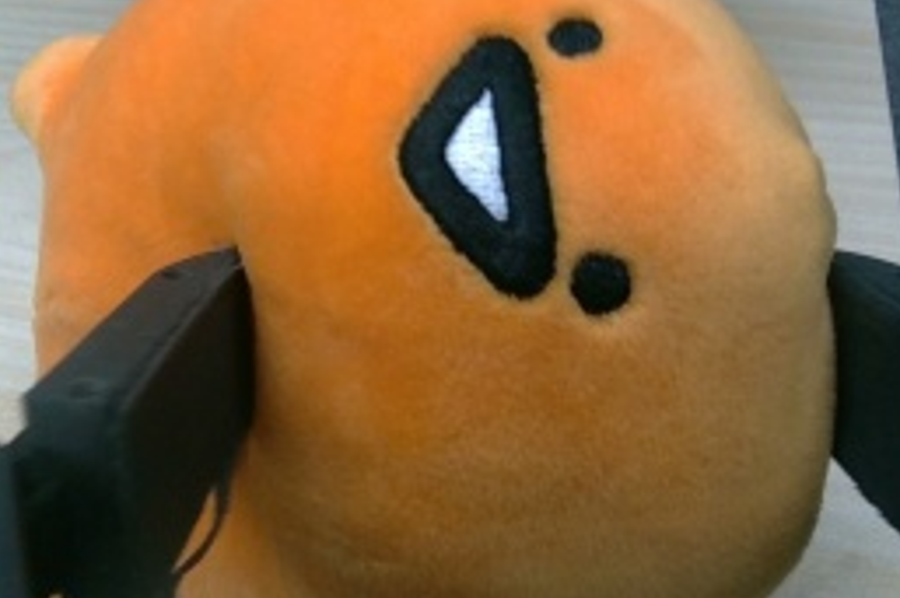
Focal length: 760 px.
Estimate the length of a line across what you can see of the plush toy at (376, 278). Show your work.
True size ≈ 9.8 cm
Edges: (40, 278), (824, 278)
Apparent size = 824 − 40 = 784 px
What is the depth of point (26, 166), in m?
0.240
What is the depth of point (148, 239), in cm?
9.3
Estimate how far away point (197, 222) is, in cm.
8.8
